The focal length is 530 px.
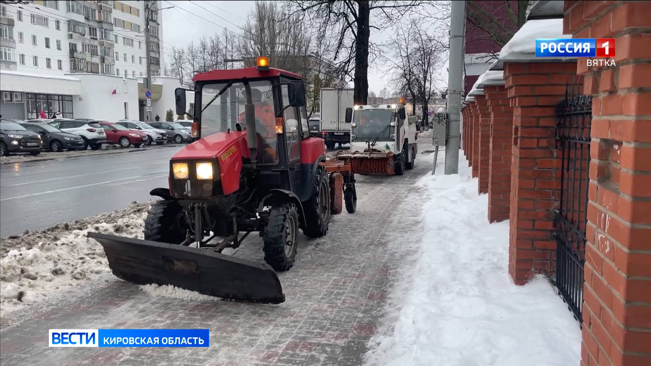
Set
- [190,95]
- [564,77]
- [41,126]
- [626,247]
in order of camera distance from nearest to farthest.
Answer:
[626,247], [564,77], [41,126], [190,95]

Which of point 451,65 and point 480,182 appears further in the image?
point 451,65

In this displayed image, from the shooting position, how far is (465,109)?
1936cm

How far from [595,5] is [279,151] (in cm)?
494

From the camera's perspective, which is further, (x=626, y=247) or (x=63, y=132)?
(x=63, y=132)

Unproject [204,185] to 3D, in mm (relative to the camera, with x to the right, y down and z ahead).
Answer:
(-1313, 24, 5727)

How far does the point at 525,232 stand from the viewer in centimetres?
469

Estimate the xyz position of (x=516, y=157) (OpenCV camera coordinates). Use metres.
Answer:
(1.75, -0.24, 4.81)

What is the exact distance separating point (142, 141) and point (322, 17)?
17203 mm

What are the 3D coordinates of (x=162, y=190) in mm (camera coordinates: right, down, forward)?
(-1982, 93, 6398)

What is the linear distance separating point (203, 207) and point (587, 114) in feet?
13.0

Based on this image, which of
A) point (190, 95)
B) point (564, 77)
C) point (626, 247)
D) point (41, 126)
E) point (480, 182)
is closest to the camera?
point (626, 247)

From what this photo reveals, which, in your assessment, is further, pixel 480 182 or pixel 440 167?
pixel 440 167

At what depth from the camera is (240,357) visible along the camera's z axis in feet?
13.8

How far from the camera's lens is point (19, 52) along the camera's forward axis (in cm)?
5741

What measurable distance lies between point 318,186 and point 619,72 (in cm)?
611

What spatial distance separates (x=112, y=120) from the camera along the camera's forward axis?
49250 mm

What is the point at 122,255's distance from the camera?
5.73m

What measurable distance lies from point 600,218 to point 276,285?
10.8 ft

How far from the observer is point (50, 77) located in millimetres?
43562

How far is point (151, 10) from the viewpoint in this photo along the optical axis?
2262 centimetres

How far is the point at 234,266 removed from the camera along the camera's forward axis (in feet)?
16.7

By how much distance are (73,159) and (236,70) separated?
20150 millimetres
